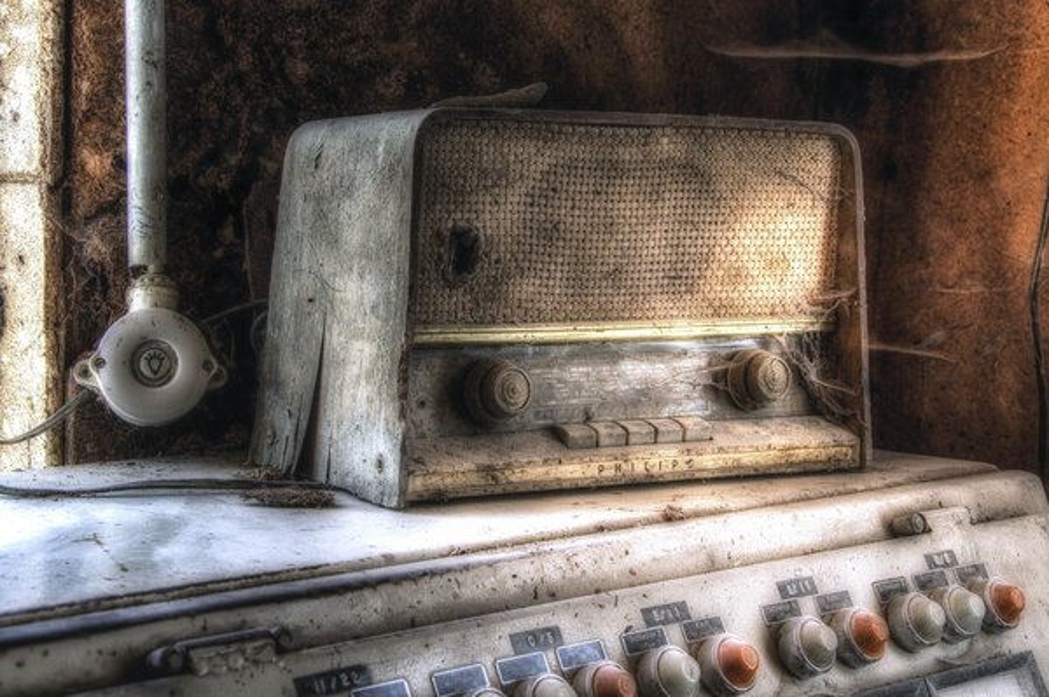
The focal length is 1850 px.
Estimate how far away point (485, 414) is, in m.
1.09
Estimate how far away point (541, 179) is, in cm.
109.7
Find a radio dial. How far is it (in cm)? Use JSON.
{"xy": [497, 392], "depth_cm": 107.8}
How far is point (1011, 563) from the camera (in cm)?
111.5
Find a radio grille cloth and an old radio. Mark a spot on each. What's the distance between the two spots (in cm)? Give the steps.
Radio grille cloth: pixel (628, 222), depth ≈ 112.8 cm
Old radio: pixel (562, 303), depth ≈ 112.0 cm
Offset in the image plane ≈ 6.4 cm
Depth offset = 112.8 - 112.0 = 0.8 cm
Straight-line distance = sqrt(offset in the image plane^2 + depth offset^2) = sqrt(6.4^2 + 0.8^2) = 6.4 cm
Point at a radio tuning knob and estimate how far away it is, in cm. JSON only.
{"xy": [757, 378], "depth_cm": 116.2}
